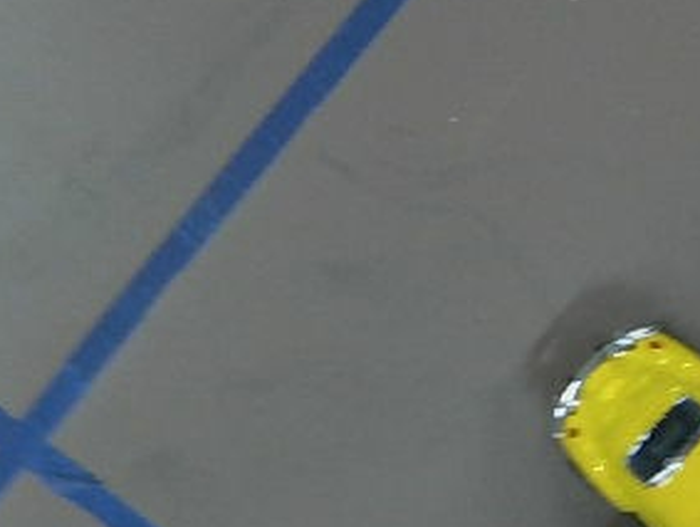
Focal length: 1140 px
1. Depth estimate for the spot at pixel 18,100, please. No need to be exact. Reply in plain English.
The camera is 322 mm from the spot at pixel 18,100.
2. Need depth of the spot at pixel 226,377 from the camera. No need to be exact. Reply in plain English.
Approximately 336 mm.
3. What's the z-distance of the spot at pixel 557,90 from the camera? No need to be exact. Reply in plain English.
326 mm from the camera.
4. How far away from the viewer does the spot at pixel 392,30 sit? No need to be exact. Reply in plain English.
That's 322 mm.
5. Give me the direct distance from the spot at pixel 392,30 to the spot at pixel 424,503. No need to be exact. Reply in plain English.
Roughly 139 mm.
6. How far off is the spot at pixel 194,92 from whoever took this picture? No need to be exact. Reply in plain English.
Looks like 323 mm.
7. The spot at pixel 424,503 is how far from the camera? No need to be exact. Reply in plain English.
It's about 344 mm away.
